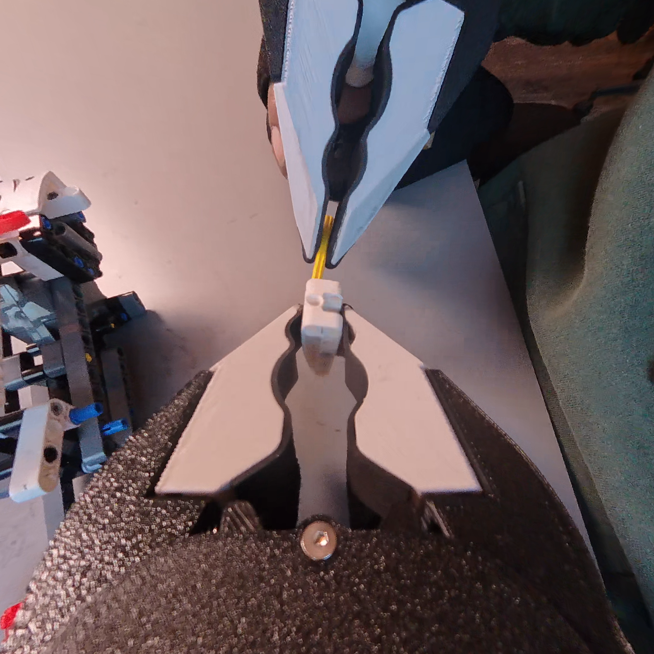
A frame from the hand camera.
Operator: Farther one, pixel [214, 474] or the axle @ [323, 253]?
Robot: axle @ [323, 253]
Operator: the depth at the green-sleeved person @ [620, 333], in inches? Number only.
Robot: 5.1
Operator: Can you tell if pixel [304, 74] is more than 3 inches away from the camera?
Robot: yep
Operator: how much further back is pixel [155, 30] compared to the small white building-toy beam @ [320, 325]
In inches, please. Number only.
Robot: 8.1
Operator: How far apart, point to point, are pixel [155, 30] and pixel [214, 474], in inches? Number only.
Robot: 17.1
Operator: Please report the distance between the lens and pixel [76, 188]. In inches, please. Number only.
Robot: 5.8
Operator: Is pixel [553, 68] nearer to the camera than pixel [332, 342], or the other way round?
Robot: pixel [332, 342]
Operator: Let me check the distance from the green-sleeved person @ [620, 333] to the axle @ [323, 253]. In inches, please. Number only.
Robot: 5.1
